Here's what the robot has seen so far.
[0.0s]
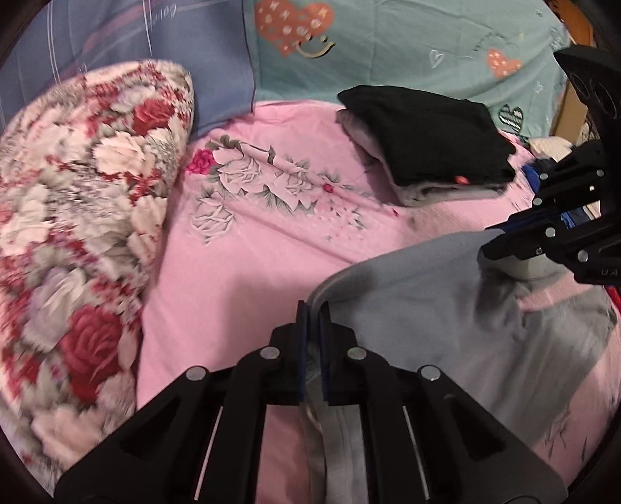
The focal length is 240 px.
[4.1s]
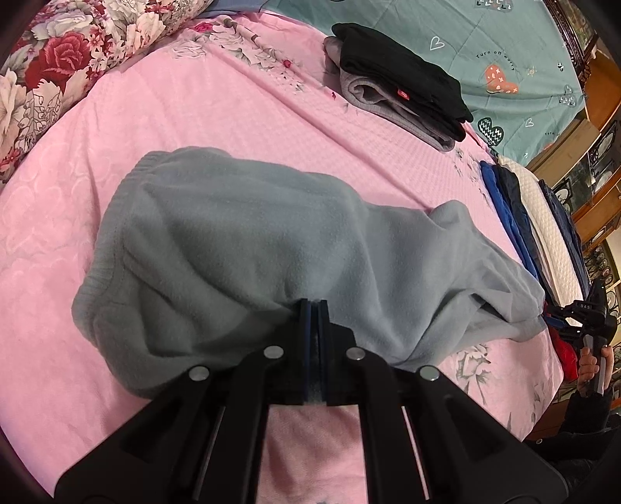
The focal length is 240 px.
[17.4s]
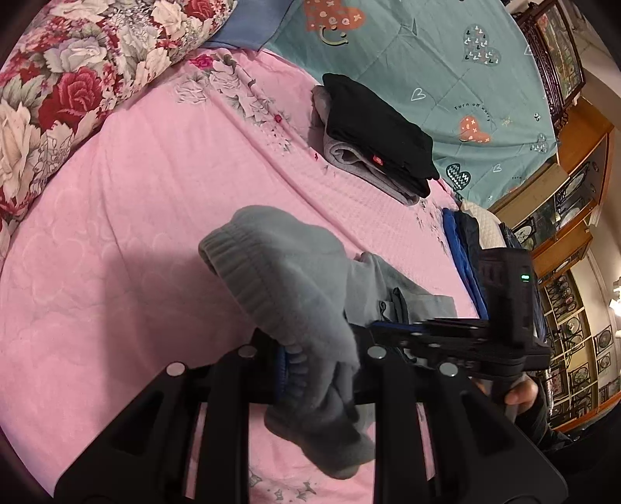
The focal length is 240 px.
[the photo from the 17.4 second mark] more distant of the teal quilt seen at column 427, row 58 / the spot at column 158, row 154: the teal quilt seen at column 427, row 58
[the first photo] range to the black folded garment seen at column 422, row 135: 9.6 inches
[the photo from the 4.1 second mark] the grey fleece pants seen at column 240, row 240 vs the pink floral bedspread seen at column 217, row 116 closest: the grey fleece pants
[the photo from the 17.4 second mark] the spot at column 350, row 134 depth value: 12.4 inches
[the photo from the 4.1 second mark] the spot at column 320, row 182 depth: 5.8 inches
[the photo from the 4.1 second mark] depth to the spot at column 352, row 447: 3.5 inches
